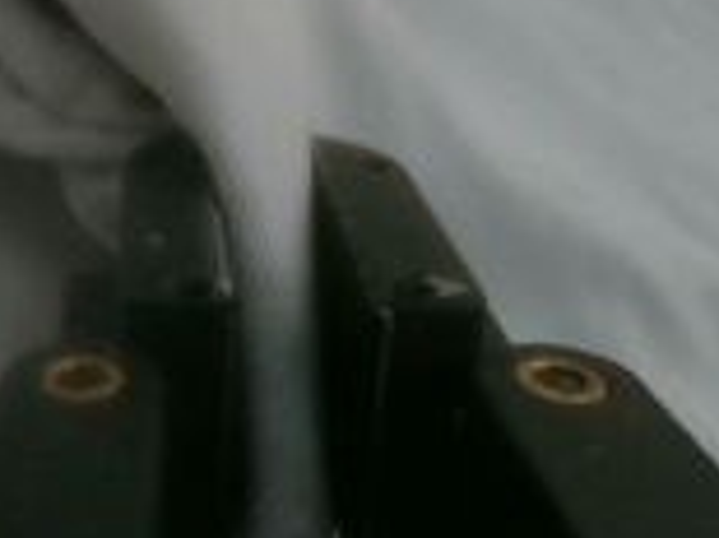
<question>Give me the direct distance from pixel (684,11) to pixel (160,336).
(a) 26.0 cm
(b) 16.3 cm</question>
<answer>a</answer>
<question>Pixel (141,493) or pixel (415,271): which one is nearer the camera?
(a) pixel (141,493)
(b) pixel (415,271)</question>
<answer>a</answer>
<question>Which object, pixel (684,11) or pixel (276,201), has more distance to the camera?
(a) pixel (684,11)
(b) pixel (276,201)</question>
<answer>a</answer>
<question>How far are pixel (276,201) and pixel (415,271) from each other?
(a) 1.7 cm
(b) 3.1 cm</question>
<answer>a</answer>
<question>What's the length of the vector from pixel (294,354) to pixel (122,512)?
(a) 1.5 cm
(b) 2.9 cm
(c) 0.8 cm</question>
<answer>b</answer>
